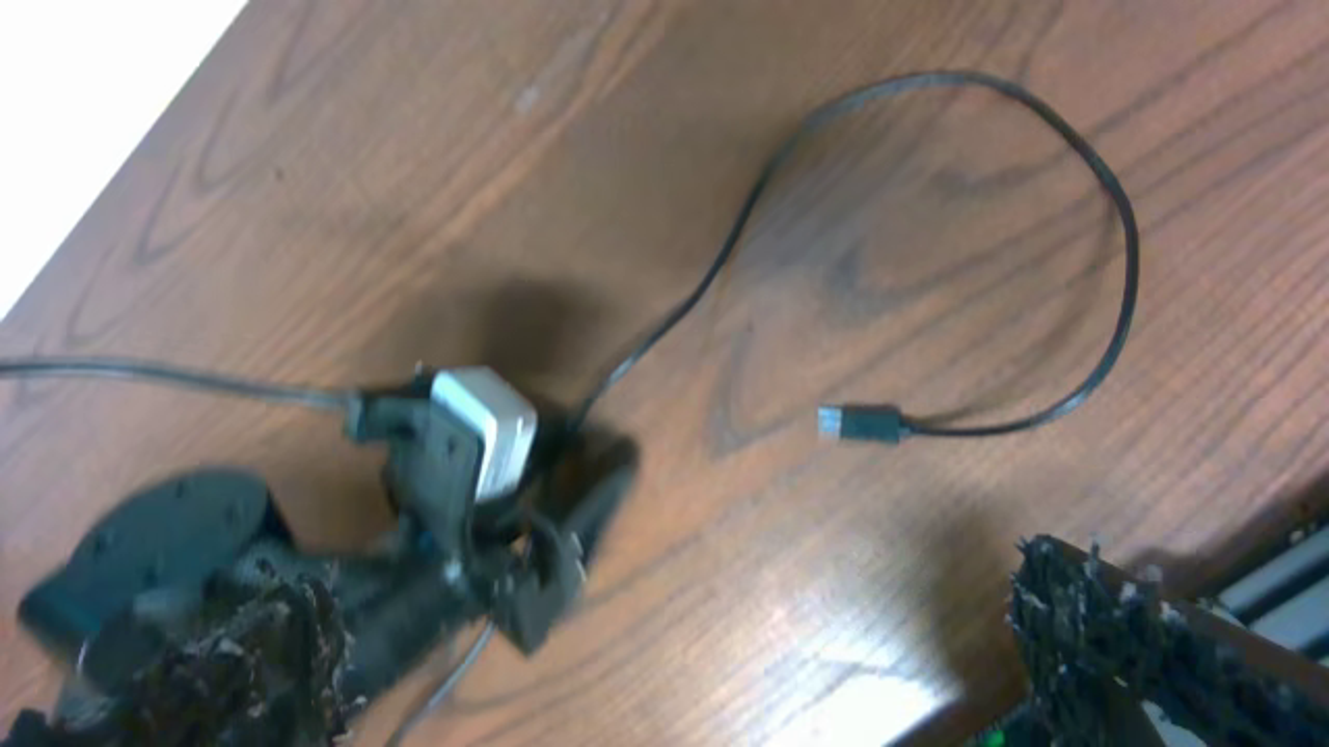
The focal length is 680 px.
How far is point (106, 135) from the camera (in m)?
0.586
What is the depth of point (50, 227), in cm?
61.8
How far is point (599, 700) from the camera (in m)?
0.367
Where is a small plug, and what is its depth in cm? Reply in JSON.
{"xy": [846, 422], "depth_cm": 33.6}
